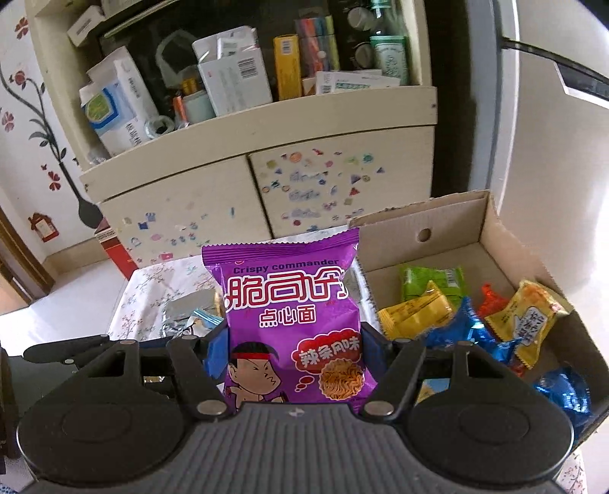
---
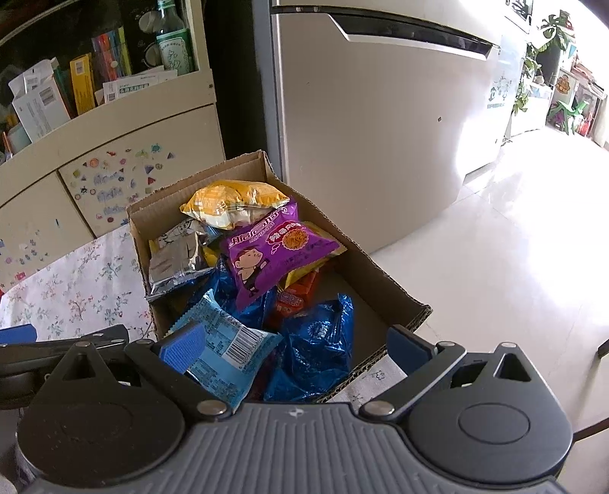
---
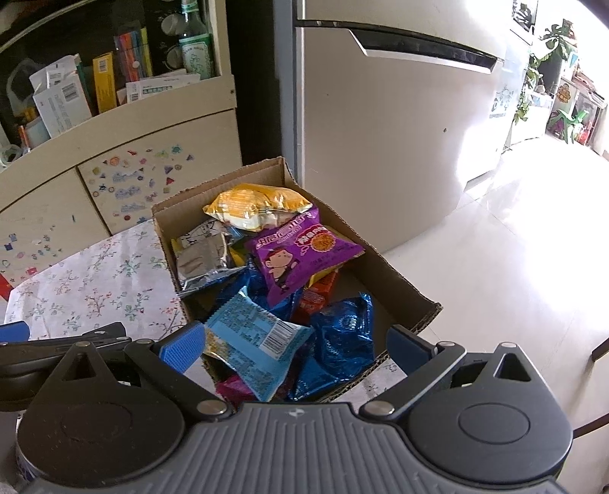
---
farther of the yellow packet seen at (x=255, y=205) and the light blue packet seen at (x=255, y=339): yellow packet
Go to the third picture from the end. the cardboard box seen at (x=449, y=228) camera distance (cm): 31.4
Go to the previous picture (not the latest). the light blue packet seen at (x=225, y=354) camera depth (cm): 18.4
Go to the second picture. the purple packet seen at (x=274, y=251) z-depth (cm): 22.9
